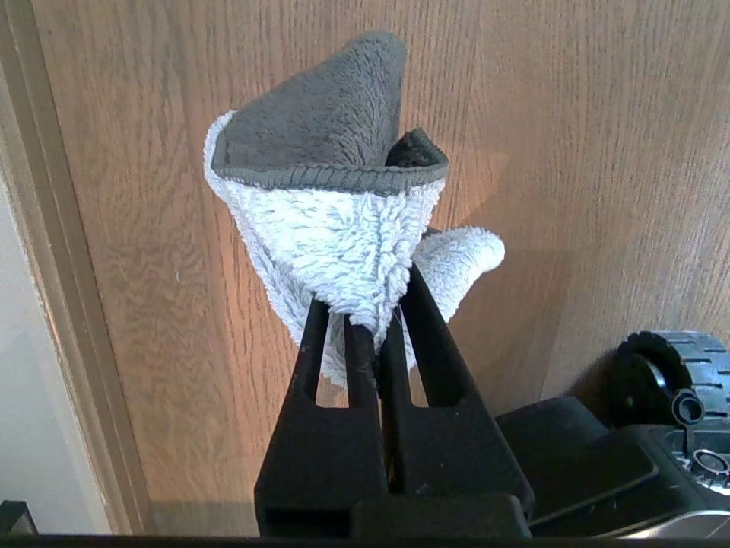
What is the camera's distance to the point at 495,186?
48.5cm

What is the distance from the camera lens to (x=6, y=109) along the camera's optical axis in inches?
13.92

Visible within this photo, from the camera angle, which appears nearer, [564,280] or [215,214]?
[215,214]

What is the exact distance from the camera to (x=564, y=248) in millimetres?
518

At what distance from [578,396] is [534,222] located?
23.7 cm

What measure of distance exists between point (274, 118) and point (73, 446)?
0.49 metres

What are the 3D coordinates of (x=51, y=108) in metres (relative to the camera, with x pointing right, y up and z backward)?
(-0.270, 0.143, -0.407)

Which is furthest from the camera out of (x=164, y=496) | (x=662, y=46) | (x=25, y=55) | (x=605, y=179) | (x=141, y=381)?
(x=164, y=496)

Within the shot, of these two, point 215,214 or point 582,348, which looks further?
point 582,348

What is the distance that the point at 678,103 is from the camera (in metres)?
0.46

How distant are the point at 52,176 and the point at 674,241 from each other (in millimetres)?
592

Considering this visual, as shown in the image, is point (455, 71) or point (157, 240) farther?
point (157, 240)

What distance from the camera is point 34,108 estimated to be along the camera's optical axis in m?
0.38

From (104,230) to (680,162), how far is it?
55.0cm

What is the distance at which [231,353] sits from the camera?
1.795 ft

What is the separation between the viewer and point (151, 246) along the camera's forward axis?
48.0cm

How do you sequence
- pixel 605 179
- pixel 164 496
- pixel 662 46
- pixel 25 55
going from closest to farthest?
1. pixel 25 55
2. pixel 662 46
3. pixel 605 179
4. pixel 164 496

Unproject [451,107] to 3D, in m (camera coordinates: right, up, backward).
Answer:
(0.075, 0.146, -0.449)

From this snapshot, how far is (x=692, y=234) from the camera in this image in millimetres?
518

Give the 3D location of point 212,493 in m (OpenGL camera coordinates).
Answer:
(-0.205, -0.295, -0.645)

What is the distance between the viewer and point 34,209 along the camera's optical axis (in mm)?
390

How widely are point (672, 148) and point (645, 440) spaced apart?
265 mm

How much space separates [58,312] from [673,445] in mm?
520
